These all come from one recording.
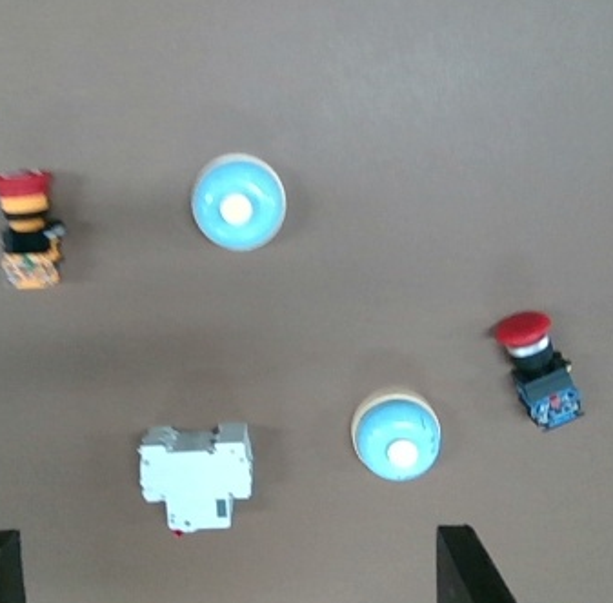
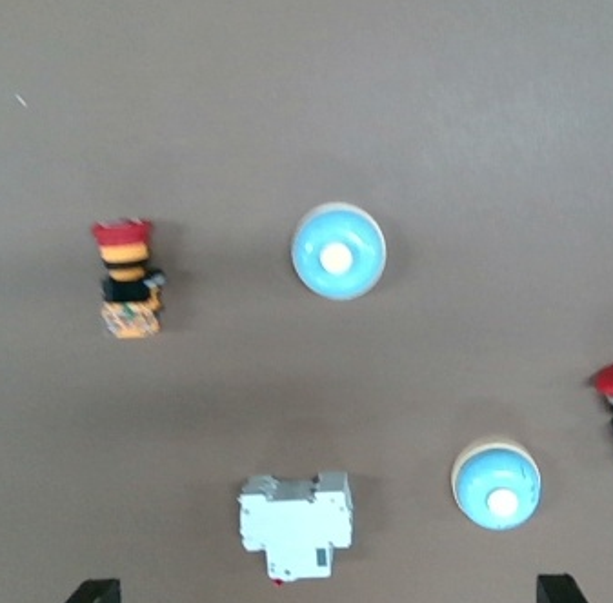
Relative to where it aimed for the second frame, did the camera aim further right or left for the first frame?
right
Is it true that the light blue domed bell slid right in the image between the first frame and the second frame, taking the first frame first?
yes
